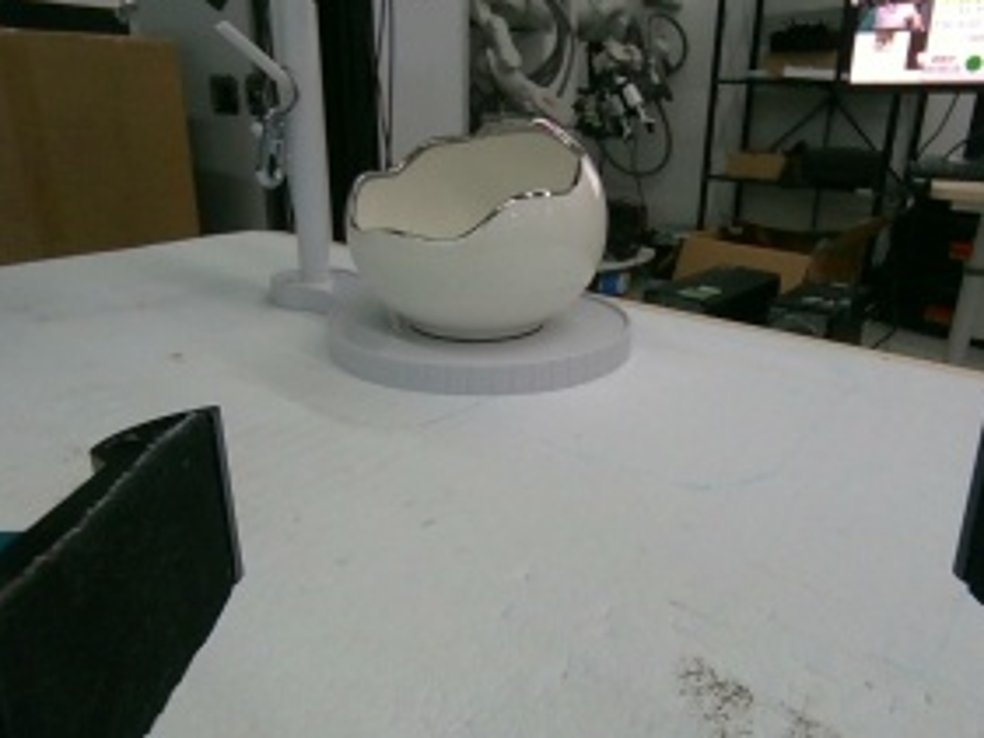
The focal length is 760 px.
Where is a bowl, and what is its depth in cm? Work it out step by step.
Location: (495, 271)
Opposite edges: (356, 264), (603, 211)
Apparent size = √((603 - 356)² + (264 - 211)²) = 253 px
True size ≈ 12.4 cm
Depth = focal length × true size / apparent size = 760 × 12.4 / 253 = 37.2 cm
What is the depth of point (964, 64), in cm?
145.0
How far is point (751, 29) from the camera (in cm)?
316.7
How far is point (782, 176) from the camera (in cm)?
311.1
